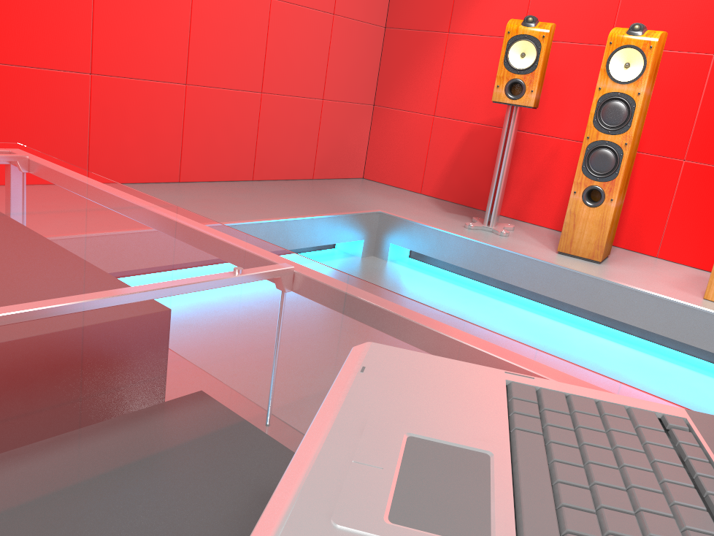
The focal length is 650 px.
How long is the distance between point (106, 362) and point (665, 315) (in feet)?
8.38

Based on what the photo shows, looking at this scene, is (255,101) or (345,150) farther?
(345,150)

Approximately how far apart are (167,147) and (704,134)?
8.64ft

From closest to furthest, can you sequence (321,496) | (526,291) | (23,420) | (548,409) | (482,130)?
(321,496) → (23,420) → (548,409) → (526,291) → (482,130)

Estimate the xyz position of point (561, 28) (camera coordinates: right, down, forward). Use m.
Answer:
(1.10, -1.29, 3.49)

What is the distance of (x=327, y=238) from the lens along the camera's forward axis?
3186 mm

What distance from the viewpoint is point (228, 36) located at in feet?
11.0

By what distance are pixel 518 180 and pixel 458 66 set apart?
2.63ft

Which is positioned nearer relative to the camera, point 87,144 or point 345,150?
point 87,144

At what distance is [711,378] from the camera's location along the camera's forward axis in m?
2.49

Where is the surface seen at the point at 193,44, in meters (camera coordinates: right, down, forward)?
(-0.81, -1.11, 3.23)

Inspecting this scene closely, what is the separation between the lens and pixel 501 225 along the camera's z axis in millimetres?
3443

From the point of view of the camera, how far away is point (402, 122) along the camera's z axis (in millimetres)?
4243

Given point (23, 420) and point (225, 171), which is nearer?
point (23, 420)

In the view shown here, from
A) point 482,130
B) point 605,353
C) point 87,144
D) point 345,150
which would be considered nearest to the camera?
point 605,353

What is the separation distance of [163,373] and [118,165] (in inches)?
115

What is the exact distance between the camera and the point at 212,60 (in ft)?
10.9

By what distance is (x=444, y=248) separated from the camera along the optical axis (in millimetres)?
3207

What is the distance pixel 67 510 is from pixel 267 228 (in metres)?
2.60

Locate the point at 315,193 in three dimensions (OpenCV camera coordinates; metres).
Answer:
(-0.24, -0.43, 3.68)

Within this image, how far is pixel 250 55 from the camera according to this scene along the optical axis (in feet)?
11.5

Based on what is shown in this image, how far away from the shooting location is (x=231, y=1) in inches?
131

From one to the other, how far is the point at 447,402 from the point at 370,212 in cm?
300
